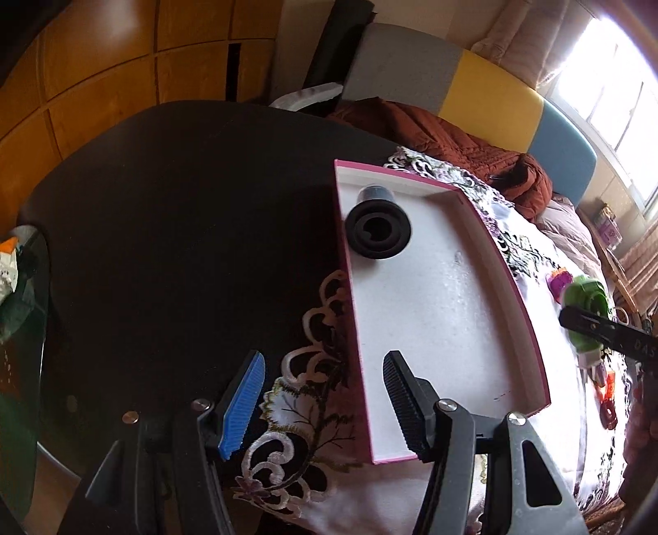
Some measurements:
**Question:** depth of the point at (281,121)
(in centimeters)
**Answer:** roughly 40.2 cm

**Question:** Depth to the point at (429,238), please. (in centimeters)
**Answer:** roughly 26.6 cm

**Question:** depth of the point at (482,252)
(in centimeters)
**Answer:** roughly 26.6 cm

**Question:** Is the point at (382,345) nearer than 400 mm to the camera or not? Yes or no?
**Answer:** yes

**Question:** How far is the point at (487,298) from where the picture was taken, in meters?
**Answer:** roughly 0.233 m

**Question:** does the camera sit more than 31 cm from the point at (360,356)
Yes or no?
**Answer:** no

